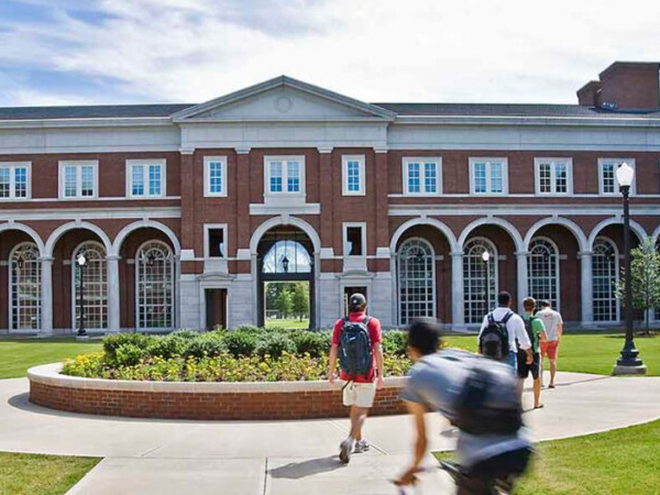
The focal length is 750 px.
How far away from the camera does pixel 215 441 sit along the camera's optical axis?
31.5ft

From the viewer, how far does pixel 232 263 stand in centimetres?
4114

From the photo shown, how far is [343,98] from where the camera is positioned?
41.5 meters

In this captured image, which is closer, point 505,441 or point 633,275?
point 505,441

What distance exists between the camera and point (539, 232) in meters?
45.1

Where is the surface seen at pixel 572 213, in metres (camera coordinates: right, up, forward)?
(14.09, 1.93, 43.87)

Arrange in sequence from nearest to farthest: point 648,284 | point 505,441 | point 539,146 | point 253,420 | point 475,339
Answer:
1. point 505,441
2. point 253,420
3. point 475,339
4. point 648,284
5. point 539,146

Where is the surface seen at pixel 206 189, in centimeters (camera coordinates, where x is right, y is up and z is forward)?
(-685, 317, 4156)

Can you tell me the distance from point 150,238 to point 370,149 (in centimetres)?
1372

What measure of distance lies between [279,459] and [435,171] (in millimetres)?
35950

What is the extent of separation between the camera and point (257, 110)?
41633mm

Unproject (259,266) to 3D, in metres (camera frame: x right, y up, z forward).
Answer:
(-4.03, -1.11, 42.43)

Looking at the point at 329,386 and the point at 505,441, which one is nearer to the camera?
the point at 505,441

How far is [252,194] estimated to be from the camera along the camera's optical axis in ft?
136

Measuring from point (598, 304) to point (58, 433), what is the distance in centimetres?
4002

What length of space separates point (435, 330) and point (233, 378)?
8.41 metres

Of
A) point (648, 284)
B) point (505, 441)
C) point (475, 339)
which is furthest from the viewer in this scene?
point (648, 284)

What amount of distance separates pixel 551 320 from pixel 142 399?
788 cm

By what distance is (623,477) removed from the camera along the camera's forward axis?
289 inches

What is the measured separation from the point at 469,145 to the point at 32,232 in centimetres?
2531

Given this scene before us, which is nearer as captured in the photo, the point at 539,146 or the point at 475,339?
the point at 475,339

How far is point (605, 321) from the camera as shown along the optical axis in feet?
146

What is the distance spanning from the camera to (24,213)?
42333 millimetres
